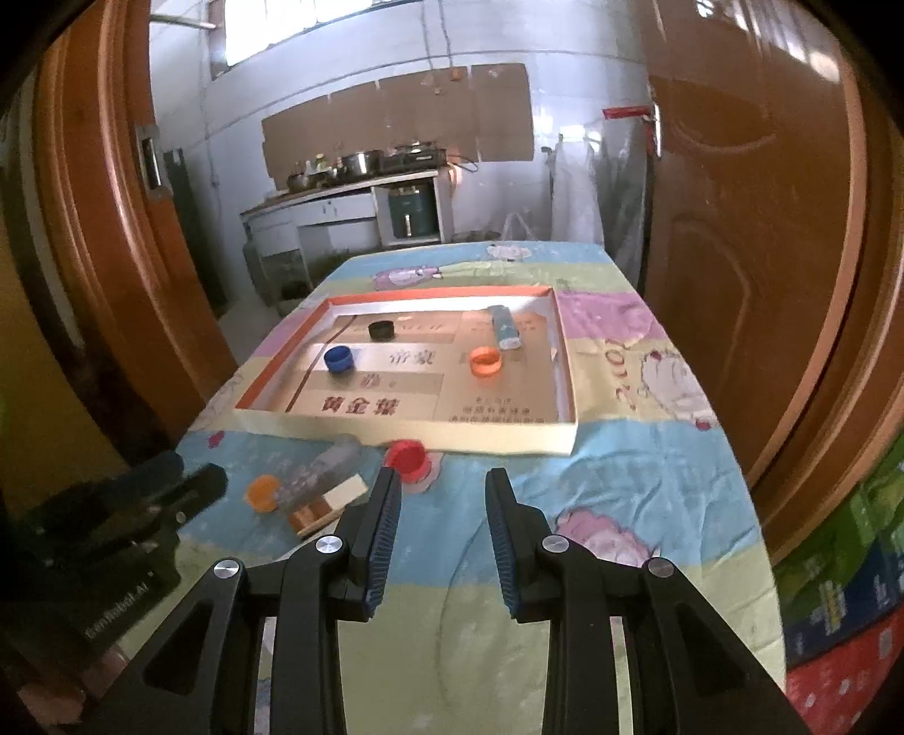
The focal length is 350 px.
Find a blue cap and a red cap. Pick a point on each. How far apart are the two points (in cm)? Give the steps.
Blue cap: at (337, 358), depth ≈ 35.0 cm
Red cap: at (406, 455), depth ≈ 25.1 cm
Offset across the image ≈ 11.5 cm
Depth offset = 35.0 - 25.1 = 9.9 cm
Straight-line distance = √(offset across the image² + depth offset²) = √(11.5² + 9.9²) = 15.2 cm
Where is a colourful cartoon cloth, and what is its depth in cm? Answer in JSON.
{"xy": [651, 480], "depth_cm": 21.2}
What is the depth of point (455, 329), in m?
0.390
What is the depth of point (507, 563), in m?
0.078
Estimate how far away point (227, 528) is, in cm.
21.9
